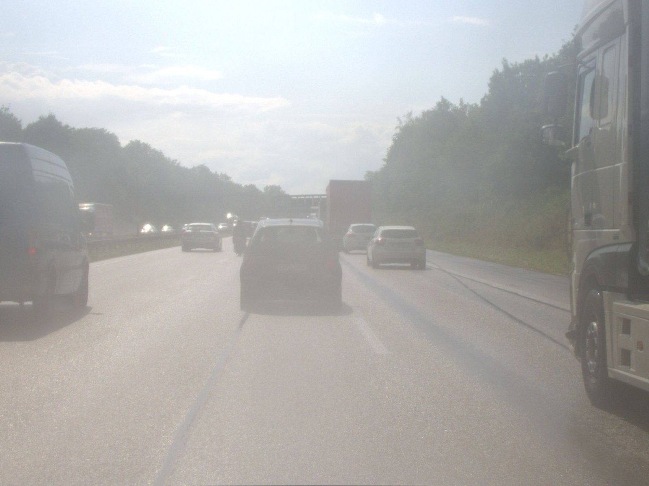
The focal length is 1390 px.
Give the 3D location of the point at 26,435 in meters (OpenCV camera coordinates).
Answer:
(-2.06, 1.33, 9.62)

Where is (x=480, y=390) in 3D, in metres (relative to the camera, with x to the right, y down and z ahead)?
(1.41, 1.32, 12.54)

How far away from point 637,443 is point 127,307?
15.0 m

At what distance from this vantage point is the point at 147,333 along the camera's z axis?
18.2m

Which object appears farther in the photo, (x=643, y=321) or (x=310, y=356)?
(x=310, y=356)

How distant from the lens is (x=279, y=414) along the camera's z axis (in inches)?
418

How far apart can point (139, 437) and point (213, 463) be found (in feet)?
4.03

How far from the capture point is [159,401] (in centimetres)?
1149

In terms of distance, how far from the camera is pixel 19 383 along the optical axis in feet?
41.8

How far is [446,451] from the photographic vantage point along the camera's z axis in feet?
30.0

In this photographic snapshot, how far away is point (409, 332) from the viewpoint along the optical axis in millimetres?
18664

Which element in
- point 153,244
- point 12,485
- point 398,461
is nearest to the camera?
point 12,485

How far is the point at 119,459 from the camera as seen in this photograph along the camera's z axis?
8681 mm

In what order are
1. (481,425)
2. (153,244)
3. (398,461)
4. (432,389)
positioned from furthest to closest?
1. (153,244)
2. (432,389)
3. (481,425)
4. (398,461)

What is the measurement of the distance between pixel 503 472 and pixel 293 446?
5.00ft

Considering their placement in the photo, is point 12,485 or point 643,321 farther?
point 643,321

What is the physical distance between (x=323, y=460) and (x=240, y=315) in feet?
43.2

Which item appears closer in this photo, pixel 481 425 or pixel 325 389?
pixel 481 425

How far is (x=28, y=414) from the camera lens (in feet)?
35.2

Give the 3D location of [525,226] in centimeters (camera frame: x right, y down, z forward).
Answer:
(1097, -91, 7621)

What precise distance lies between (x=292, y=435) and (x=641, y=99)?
11.8ft

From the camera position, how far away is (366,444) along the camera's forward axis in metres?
9.50

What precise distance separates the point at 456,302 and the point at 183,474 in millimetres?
17740
